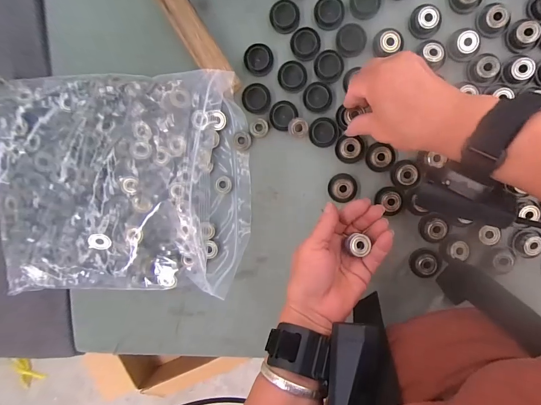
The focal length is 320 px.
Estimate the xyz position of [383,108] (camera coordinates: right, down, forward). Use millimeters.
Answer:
(92, -76, 249)

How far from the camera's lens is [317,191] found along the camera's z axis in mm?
354

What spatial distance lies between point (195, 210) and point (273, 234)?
9.1cm

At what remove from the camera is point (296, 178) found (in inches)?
14.08

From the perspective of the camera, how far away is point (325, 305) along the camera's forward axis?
0.896ft

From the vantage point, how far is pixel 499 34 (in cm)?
30.9

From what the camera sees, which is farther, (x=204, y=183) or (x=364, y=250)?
(x=204, y=183)

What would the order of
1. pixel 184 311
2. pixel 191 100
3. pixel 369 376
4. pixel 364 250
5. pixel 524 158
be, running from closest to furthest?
pixel 524 158, pixel 369 376, pixel 364 250, pixel 191 100, pixel 184 311

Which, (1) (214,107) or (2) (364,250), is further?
(1) (214,107)

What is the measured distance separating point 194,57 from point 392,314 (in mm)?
351

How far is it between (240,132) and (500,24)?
29.0cm

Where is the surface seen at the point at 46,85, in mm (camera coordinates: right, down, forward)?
(-246, -130, 372)

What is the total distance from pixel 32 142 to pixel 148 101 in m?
0.135

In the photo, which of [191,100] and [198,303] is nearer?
[191,100]

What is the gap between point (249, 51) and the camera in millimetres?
347

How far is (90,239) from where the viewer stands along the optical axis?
13.29 inches

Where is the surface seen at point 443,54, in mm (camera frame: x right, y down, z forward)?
(178, -153, 311)

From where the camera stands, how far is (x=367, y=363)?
0.235m

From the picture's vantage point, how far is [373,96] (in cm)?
25.2

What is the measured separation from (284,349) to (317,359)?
0.028 m

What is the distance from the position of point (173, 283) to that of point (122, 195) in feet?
0.366

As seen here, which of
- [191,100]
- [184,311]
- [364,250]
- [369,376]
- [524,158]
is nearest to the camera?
[524,158]

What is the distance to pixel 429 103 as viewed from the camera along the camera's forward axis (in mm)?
227
